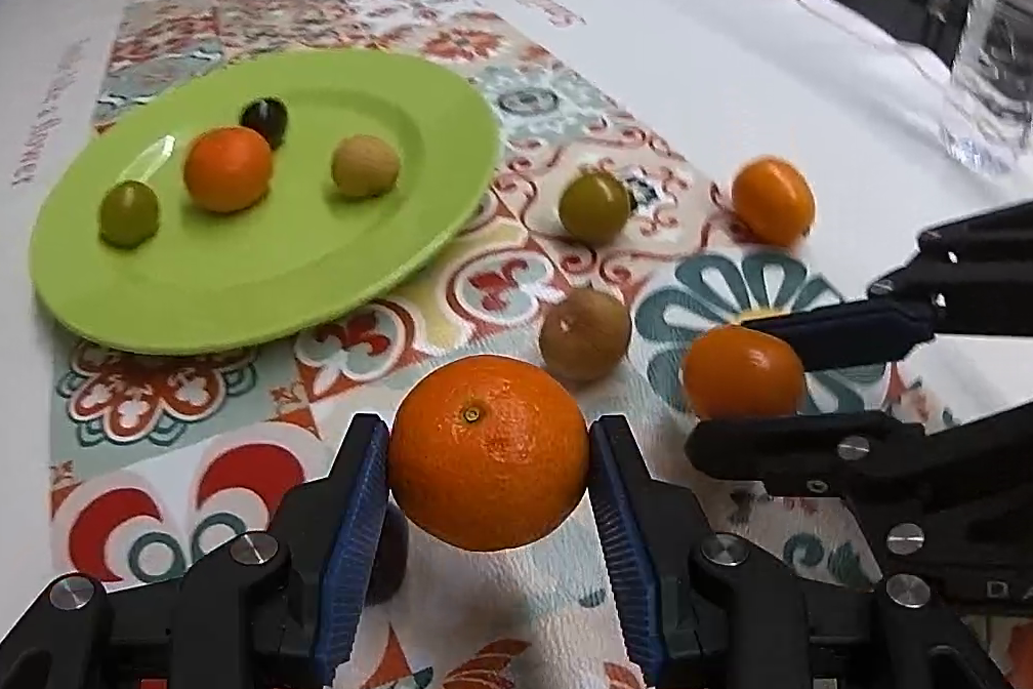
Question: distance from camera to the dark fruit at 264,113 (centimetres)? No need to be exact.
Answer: 28 cm

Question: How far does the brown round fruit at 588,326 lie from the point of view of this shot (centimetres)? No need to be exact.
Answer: 18 cm

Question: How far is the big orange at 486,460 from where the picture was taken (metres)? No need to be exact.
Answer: 0.11 m

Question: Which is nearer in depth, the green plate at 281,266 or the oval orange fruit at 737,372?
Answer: the oval orange fruit

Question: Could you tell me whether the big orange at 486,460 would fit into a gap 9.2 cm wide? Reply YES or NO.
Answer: YES

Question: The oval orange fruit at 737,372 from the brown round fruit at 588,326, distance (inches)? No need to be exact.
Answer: 2 in

